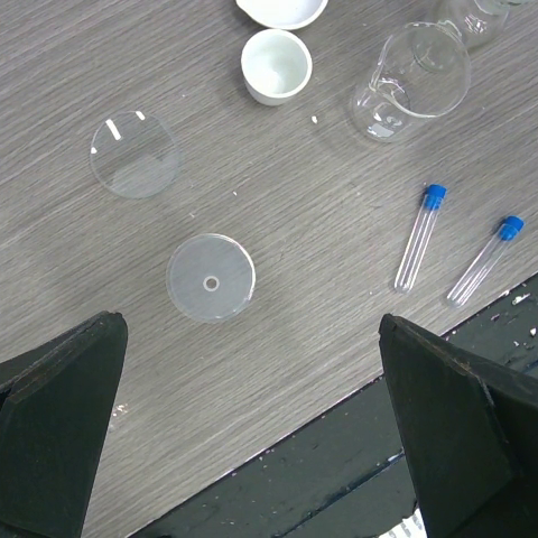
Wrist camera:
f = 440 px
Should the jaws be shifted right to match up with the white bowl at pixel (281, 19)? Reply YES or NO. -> YES.
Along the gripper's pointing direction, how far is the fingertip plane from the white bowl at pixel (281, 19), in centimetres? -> About 24.6 centimetres along the axis.
